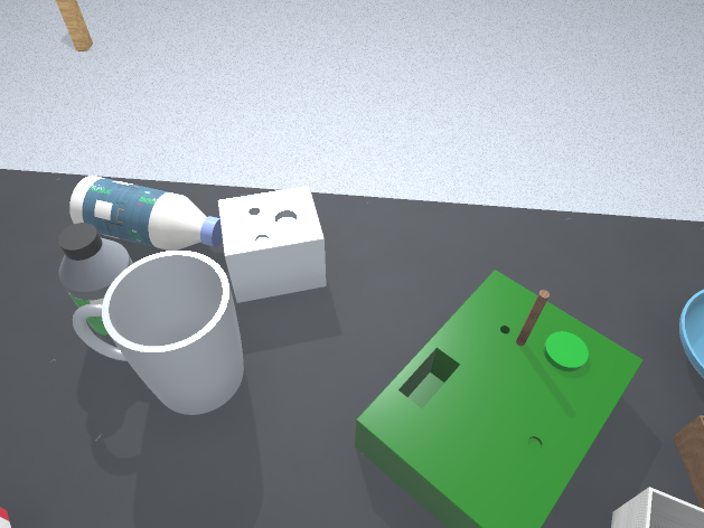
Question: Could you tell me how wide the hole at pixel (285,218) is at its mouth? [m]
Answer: 0.021 m

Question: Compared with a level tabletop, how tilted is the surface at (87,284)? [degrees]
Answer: 57°

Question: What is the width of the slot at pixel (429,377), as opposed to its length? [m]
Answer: 0.024 m

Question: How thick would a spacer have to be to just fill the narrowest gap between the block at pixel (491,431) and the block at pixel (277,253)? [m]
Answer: 0.133 m

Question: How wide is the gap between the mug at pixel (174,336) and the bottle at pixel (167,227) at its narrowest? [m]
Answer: 0.089 m

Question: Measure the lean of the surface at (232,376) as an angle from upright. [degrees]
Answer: 5°

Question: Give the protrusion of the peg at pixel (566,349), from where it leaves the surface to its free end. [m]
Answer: 0.007 m

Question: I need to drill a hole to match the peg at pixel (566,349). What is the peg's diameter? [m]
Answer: 0.034 m

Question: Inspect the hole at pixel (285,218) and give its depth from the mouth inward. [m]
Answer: 0.009 m

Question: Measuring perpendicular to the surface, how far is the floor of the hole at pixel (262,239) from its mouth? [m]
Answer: 0.004 m

